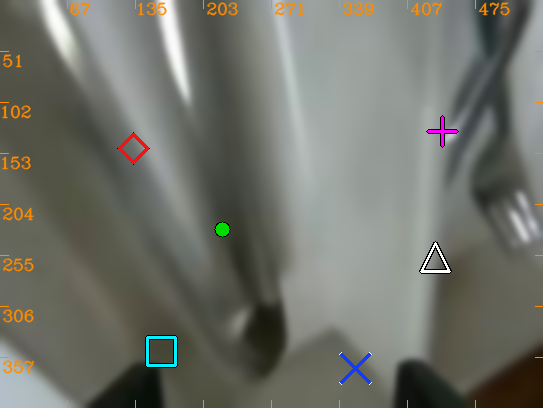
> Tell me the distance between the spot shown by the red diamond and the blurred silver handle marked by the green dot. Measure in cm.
4.6 cm.
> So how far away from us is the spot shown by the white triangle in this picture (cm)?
26.1 cm.
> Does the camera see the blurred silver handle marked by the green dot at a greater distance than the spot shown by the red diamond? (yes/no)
Yes.
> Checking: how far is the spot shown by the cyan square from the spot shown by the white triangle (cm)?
13.4 cm.
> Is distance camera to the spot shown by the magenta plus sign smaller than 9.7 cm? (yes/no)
No.
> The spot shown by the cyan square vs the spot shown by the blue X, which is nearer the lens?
The spot shown by the cyan square.
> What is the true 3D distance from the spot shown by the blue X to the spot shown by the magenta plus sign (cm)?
12.5 cm.
